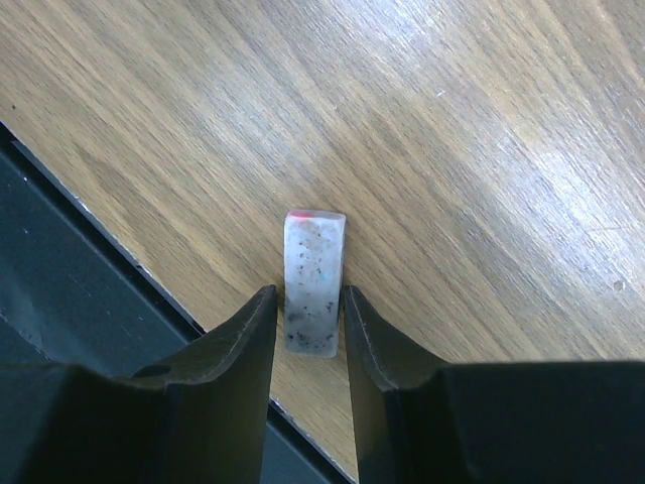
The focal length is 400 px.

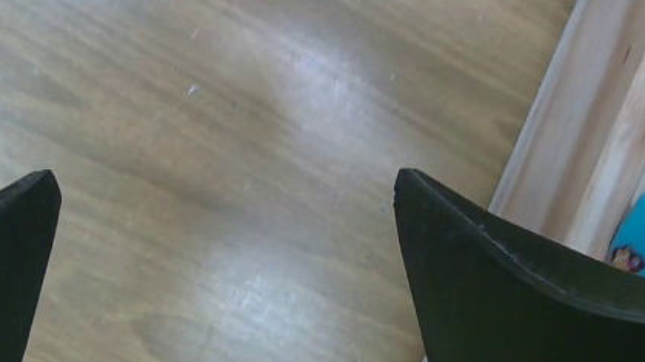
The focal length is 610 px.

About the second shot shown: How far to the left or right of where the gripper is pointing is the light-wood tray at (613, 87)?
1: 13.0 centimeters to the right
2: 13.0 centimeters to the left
1
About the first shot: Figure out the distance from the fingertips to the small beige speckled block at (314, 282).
1.2 centimeters
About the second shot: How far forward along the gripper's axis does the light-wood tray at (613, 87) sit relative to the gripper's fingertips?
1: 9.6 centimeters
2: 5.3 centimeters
2
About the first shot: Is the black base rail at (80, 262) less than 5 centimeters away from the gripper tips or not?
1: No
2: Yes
1
